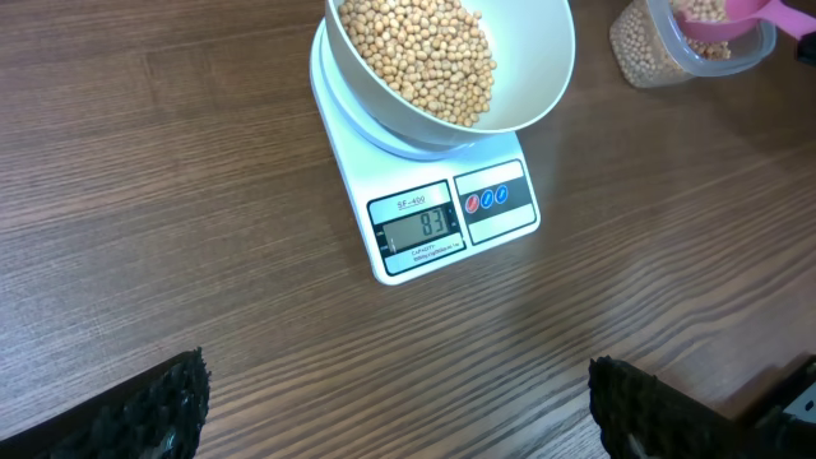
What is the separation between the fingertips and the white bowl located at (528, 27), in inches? 11.3 inches
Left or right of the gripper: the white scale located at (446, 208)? right
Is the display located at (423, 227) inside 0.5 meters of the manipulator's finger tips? yes
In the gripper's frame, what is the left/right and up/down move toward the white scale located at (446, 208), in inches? right 1.1 inches; down 1.9 inches
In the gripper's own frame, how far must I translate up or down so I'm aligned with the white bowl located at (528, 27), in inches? up 2.9 inches
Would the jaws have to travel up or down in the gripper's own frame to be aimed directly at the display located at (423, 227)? down
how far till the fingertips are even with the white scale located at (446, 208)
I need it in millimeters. 215 millimeters
